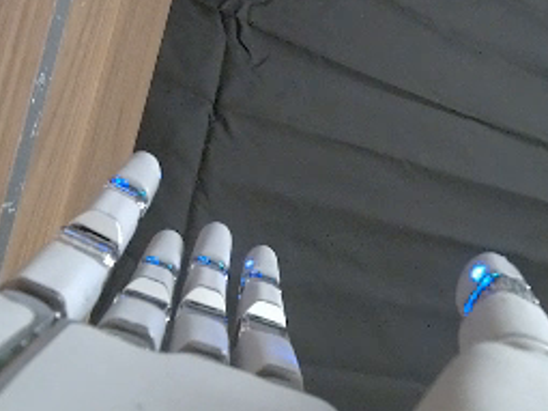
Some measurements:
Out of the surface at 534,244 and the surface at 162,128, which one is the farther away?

The surface at 534,244.

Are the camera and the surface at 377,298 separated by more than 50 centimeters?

Yes.

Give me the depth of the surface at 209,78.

62 centimeters.

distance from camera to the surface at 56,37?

26 centimeters.

